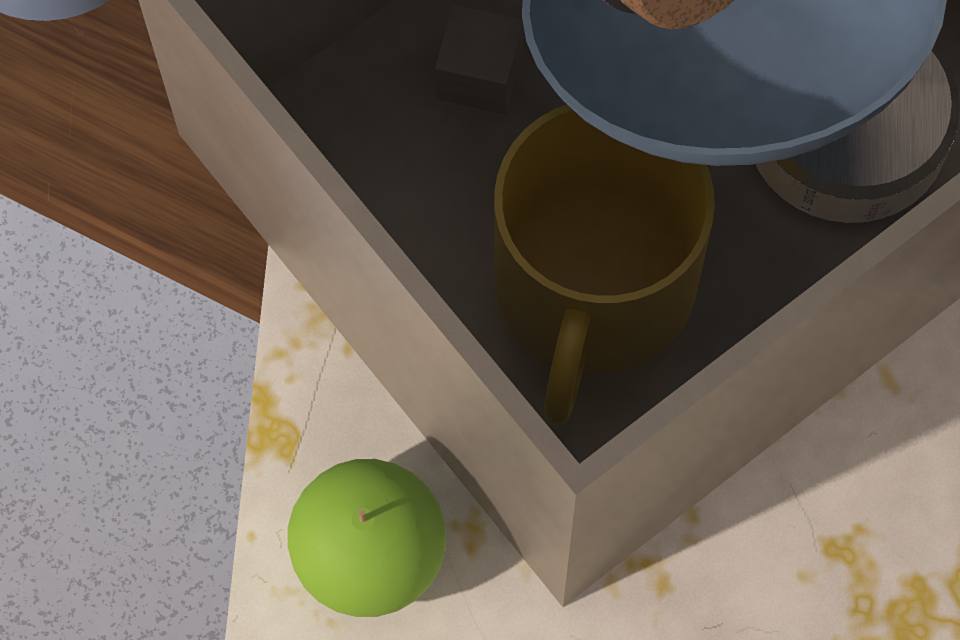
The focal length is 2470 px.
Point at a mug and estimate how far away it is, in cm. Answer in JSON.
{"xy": [595, 245], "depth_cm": 102.1}
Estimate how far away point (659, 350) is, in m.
1.006
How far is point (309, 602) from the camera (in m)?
0.980
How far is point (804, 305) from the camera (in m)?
0.839
